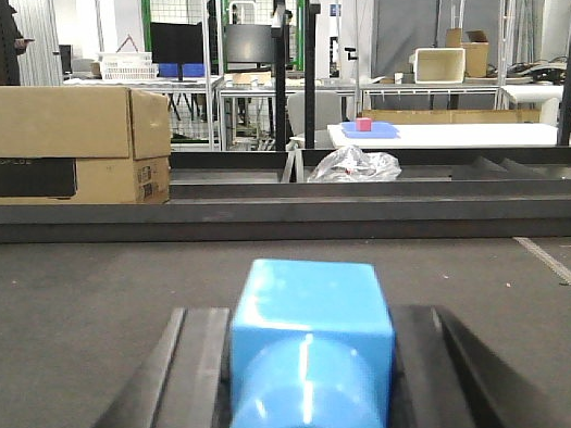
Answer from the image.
**Question:** Could you estimate how far the point at (199, 191) is from the camera? (Unit: mm)
**Answer:** 1248 millimetres

**Question:** From where the camera stands, is the point at (414, 298) or the point at (234, 378) closer?
**Answer:** the point at (234, 378)

**Question:** Estimate the extra distance from the camera to the point at (148, 240) compared with the point at (211, 419). (Unit: mm)
**Answer:** 933 millimetres

**Question:** Guess how far the point at (118, 427) is from the lens. (Unit: mm)
**Answer:** 82 millimetres

**Question:** Checking: how far is the point at (413, 343) from my camera right now? (Unit: mm)
**Answer:** 97 millimetres

